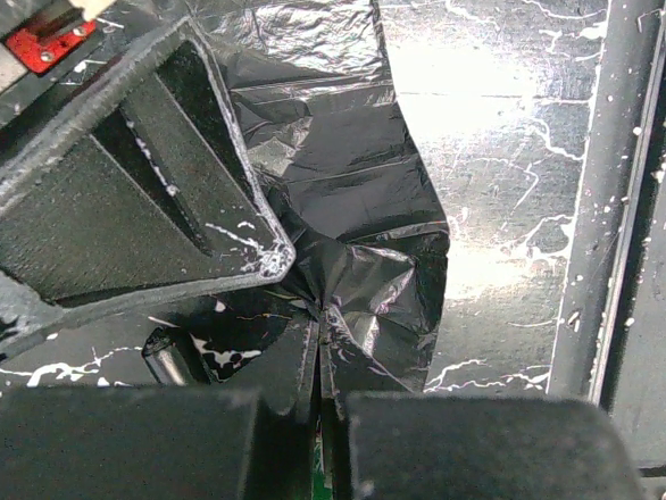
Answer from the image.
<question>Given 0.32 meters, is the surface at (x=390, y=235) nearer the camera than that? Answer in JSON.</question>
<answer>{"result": true}</answer>
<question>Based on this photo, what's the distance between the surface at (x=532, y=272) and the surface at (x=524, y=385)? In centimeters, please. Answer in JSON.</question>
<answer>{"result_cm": 7.3}</answer>
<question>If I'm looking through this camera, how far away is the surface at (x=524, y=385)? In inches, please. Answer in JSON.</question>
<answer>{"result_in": 10.7}</answer>
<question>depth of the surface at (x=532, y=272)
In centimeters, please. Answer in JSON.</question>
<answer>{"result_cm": 25.3}</answer>
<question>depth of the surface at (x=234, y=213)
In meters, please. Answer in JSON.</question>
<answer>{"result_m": 0.127}</answer>
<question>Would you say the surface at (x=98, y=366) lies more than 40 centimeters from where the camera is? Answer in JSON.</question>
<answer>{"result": false}</answer>
